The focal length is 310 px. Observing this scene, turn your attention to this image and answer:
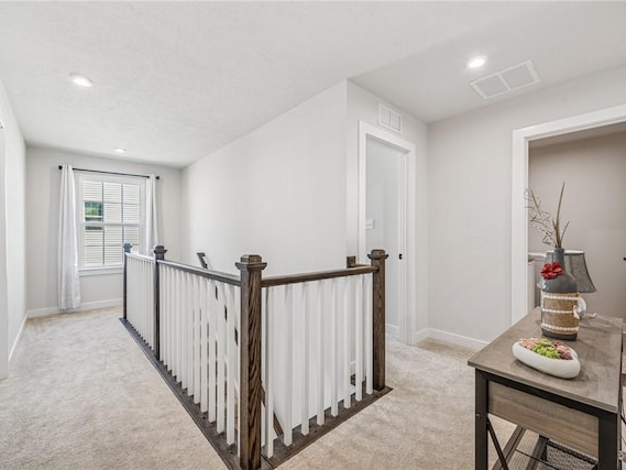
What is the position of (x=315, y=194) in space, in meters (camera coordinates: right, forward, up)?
(0.02, 2.87, 0.38)

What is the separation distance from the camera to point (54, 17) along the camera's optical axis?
5.87 feet

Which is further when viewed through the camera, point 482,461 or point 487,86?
point 487,86

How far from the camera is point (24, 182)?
13.6 ft

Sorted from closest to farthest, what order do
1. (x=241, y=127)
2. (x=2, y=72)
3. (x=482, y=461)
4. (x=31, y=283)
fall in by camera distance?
(x=482, y=461) → (x=2, y=72) → (x=241, y=127) → (x=31, y=283)

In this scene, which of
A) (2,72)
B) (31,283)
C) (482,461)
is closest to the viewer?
(482,461)

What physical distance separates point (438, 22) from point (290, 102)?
1.49 metres

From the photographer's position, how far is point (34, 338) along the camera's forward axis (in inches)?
135

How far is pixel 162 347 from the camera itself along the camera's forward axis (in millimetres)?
2723

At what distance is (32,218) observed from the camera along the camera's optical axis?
4.45 metres

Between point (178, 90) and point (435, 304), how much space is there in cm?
340

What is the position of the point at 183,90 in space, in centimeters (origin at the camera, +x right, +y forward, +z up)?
(-119, 277, 132)

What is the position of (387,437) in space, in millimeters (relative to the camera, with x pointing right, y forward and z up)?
(429, 1786, -1170)

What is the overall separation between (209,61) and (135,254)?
7.93ft

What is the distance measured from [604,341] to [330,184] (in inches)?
77.5

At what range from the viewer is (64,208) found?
4579 mm

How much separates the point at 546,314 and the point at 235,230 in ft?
11.4

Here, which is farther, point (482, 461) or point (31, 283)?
point (31, 283)

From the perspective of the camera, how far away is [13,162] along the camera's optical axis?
3.14m

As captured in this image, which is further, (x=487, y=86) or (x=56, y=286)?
(x=56, y=286)

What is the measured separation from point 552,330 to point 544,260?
2719mm

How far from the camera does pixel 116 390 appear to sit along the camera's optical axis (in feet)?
7.53

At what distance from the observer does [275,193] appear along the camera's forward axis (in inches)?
134
